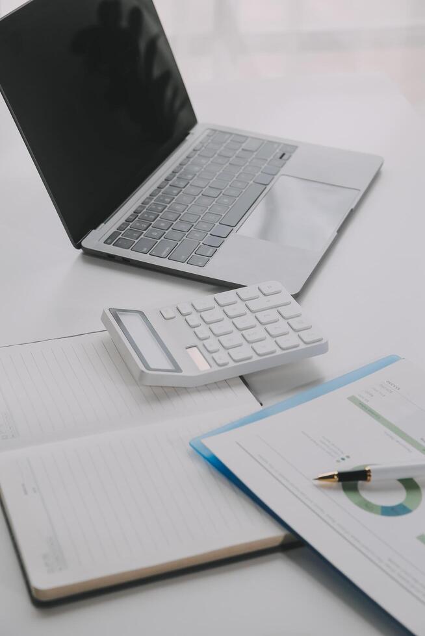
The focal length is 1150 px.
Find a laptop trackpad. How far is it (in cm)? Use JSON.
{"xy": [299, 213], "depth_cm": 107.1}
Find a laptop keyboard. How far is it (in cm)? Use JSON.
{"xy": [203, 198], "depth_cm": 108.4}
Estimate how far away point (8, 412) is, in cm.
85.3
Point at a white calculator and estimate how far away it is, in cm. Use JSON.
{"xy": [213, 337], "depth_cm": 90.4}
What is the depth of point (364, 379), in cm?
88.1
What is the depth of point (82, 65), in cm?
103.4
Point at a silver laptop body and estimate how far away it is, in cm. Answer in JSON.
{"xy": [269, 217], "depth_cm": 105.9}
